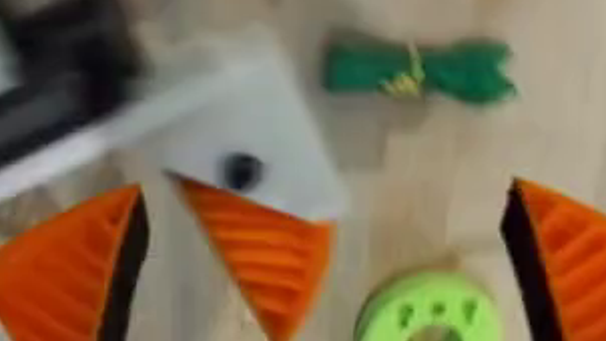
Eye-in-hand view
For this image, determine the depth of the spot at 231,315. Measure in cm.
It's roughly 42.9 centimetres from the lens.

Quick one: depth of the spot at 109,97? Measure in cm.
17.3 centimetres from the camera.

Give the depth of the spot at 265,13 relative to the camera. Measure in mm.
Roughly 363 millimetres.

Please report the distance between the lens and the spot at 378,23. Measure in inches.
Maybe 14.7 inches.

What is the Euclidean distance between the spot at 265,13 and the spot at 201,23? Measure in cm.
The distance is about 3.2 centimetres.

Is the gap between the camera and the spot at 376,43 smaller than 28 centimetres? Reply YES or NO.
NO

